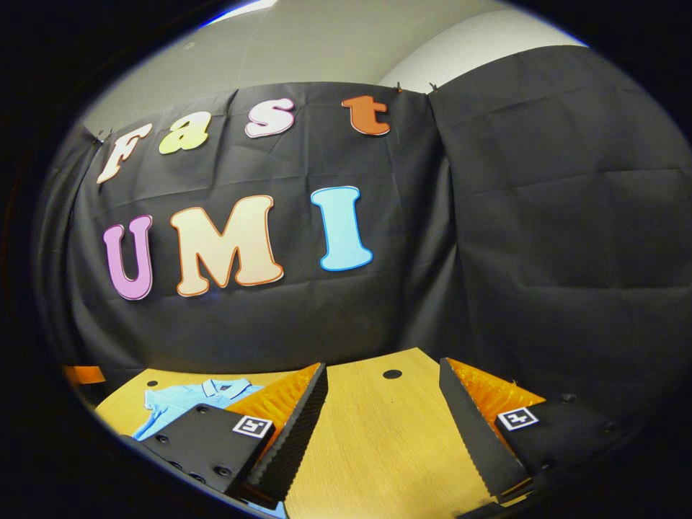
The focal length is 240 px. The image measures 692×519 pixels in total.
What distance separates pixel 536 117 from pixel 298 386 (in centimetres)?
83.0

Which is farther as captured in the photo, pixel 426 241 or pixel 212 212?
pixel 426 241

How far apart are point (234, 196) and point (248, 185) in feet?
0.178

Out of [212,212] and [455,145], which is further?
[455,145]

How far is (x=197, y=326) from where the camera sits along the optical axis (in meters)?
0.602

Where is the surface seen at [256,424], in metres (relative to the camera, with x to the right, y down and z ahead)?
(-0.040, 0.074, 0.065)

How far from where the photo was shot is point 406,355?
620mm

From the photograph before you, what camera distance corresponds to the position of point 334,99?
0.658m

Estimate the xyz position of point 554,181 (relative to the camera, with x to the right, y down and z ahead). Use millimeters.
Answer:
(544, -251, 394)

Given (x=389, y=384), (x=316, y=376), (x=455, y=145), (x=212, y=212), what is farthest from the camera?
(x=455, y=145)

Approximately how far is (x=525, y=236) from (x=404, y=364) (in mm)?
547

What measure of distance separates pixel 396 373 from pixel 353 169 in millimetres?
696

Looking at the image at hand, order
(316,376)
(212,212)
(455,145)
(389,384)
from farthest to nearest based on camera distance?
(455,145) > (212,212) > (389,384) > (316,376)

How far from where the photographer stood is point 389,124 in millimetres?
709

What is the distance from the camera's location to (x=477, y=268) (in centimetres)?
68.9

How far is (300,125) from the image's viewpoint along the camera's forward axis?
0.622 meters

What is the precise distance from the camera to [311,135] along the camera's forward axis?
25.22 inches

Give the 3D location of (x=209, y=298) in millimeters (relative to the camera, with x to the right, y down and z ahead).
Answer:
(-432, 132, 623)

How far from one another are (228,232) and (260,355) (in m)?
0.444

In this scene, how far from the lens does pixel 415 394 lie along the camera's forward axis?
40.9 centimetres

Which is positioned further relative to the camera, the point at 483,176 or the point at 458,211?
the point at 458,211

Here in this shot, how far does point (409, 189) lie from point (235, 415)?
0.789m

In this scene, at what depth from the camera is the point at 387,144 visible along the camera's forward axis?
0.717 meters
